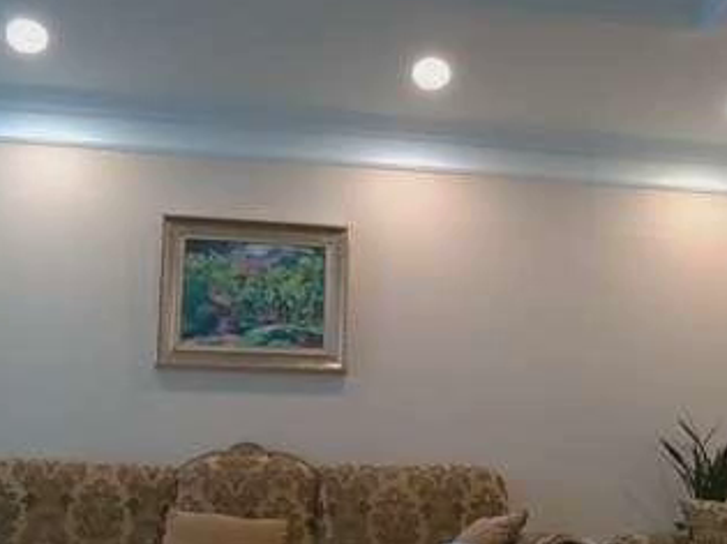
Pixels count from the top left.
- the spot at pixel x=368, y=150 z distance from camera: 4.21 metres
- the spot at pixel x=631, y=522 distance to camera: 3.77 metres
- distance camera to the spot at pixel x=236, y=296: 3.92 metres
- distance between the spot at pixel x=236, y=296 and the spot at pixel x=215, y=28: 1.08 metres
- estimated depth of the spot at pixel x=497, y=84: 3.93 metres
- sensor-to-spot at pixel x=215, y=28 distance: 3.57 metres
